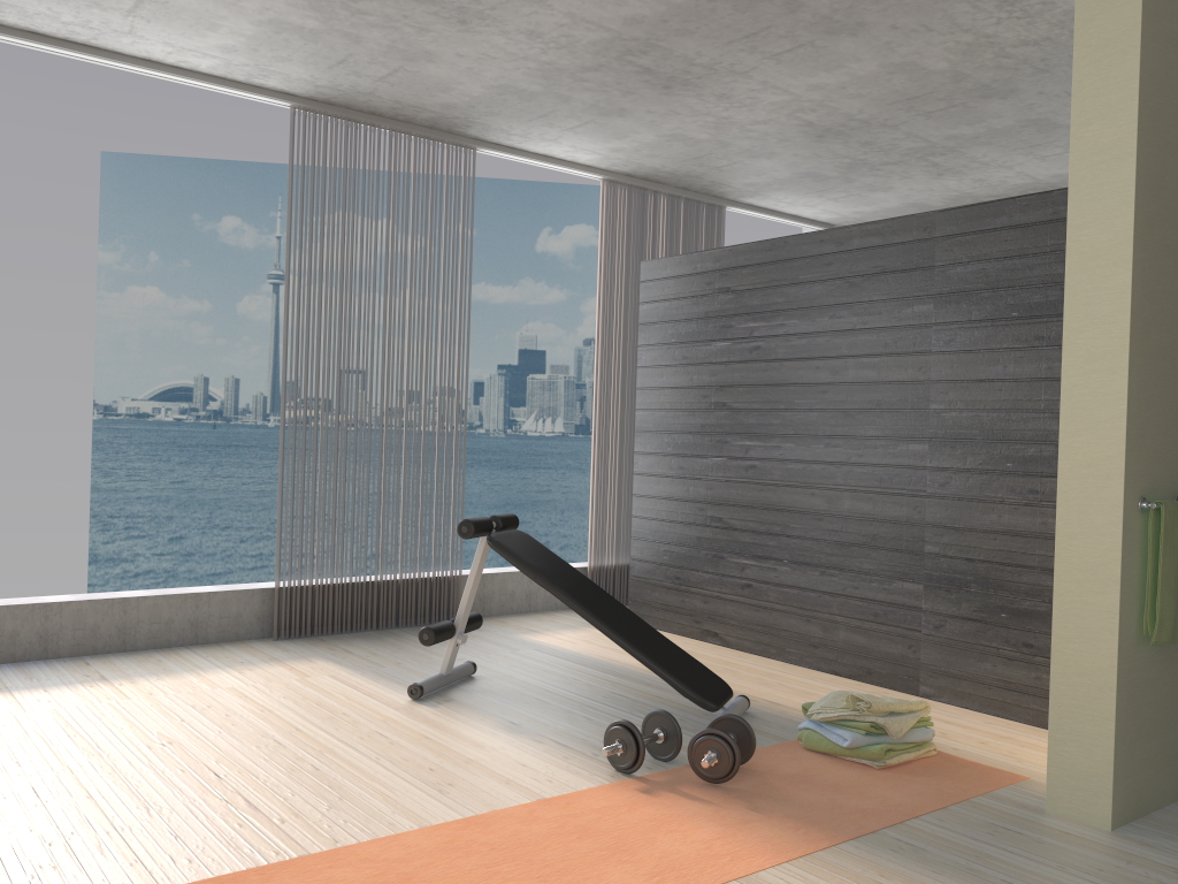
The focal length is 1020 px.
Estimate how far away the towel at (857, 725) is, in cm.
372.4
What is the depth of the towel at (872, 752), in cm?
367.8
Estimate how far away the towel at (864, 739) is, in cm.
370.2
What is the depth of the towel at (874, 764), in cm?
368.4
